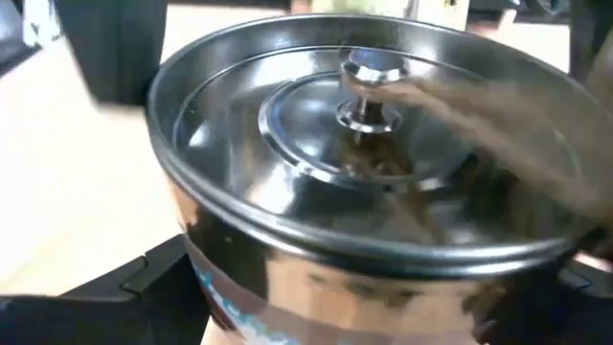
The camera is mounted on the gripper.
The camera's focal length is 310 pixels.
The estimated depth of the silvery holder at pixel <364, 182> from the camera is 3.3 inches.
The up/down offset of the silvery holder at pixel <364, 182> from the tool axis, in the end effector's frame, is 0.9 inches up.
